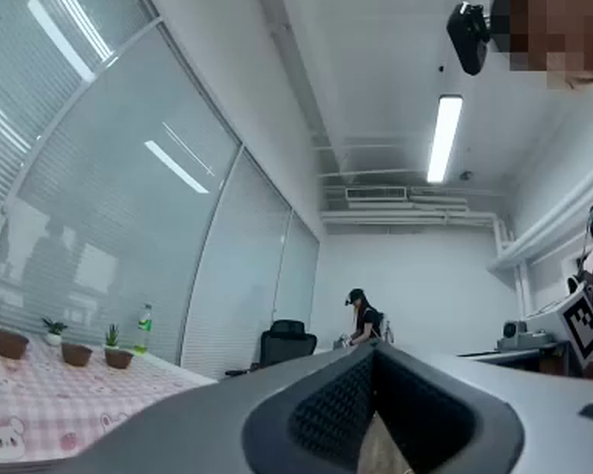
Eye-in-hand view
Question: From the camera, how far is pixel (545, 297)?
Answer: 70.9 in

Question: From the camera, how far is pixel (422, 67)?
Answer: 68.3 in

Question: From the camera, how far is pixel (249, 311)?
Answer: 83.0 in

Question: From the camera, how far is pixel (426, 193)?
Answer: 124.1 in

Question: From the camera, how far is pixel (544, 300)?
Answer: 71.9 in

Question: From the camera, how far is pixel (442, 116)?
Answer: 62.1 in

